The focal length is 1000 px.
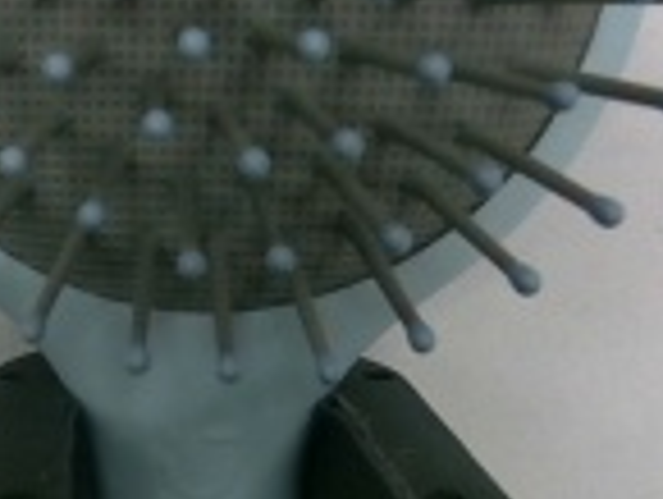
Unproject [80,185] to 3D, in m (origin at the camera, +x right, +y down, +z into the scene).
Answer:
(-0.019, -0.005, 0.074)

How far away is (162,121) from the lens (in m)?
0.073

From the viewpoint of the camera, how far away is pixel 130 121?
0.241 ft

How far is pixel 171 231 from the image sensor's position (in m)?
0.076

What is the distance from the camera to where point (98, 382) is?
8.2 cm

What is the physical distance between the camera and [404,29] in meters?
0.076

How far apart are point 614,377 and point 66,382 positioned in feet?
0.207

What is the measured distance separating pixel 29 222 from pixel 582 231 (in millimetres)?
62

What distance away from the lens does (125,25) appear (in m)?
0.072

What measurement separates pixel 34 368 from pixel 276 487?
28mm

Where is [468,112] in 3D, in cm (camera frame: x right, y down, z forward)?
(0.9, -1.0, 7.9)

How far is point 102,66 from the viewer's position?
2.84 inches

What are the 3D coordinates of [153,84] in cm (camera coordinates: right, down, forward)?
(-1.3, -1.2, 7.3)

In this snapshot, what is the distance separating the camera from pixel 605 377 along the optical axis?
11.7 centimetres

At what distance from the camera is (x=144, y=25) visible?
0.072m
